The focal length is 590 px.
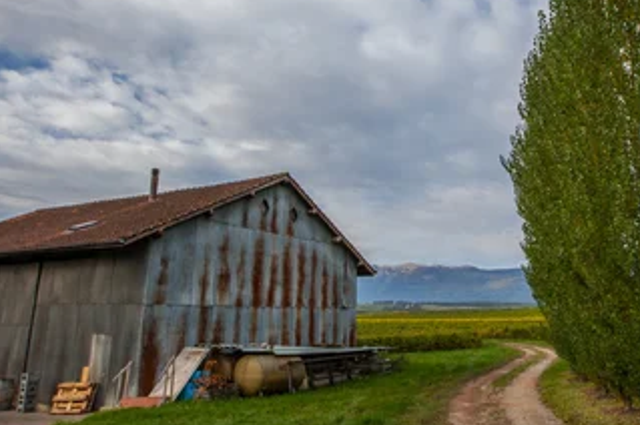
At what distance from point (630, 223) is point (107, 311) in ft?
51.3

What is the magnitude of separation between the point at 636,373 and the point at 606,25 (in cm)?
924

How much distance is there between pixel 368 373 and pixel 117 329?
10.5 meters

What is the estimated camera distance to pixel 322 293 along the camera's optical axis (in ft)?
82.6

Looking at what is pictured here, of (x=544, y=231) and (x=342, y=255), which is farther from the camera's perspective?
(x=342, y=255)

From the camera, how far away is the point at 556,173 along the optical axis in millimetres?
17152

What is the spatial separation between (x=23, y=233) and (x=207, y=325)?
10270mm

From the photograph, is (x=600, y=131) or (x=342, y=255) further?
(x=342, y=255)

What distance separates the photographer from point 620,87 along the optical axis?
1475cm

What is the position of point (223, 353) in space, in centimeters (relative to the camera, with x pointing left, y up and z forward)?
(301, -451, 2007)

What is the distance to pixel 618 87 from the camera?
1480 centimetres

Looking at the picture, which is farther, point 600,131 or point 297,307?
point 297,307

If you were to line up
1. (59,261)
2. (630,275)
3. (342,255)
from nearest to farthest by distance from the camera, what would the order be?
(630,275)
(59,261)
(342,255)

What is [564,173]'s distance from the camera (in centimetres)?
1597

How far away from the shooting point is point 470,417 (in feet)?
49.8

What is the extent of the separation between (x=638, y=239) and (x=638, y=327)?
6.78 ft

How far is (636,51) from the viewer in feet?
48.2

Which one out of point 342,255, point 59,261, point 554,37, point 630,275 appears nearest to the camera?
point 630,275

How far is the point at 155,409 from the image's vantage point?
1672 centimetres

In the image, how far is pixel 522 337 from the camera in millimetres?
52645

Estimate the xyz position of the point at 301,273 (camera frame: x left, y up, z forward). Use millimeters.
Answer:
(625, -2404, 24352)

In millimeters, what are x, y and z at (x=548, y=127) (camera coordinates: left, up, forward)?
(-7538, 2801, 18549)

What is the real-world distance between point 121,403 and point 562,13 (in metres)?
18.0
